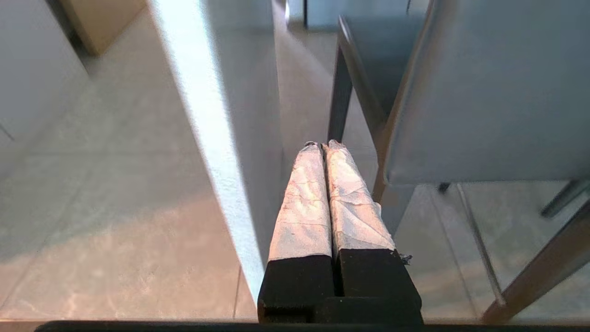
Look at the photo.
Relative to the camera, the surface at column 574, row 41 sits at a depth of 235 mm.
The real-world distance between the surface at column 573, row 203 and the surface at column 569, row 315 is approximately 432 mm.
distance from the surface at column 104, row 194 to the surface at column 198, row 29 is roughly 997 mm
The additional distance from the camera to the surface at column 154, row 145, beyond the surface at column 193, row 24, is 961 mm.
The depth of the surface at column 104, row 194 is 1027 mm.
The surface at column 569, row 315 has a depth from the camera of 776 mm.
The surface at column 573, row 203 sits 1020 mm from the camera.
